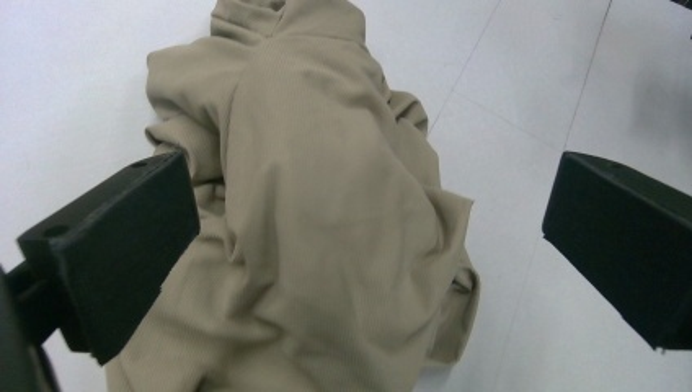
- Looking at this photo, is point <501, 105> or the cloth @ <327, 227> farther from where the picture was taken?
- Point <501, 105>.
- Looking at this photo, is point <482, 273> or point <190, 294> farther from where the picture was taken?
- Point <482, 273>.
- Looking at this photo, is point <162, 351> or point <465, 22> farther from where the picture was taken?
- Point <465, 22>.
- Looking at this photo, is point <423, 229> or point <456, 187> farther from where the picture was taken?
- Point <456, 187>.
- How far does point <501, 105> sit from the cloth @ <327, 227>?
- 19.6 centimetres.
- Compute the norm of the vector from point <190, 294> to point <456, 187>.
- 16.5 centimetres.
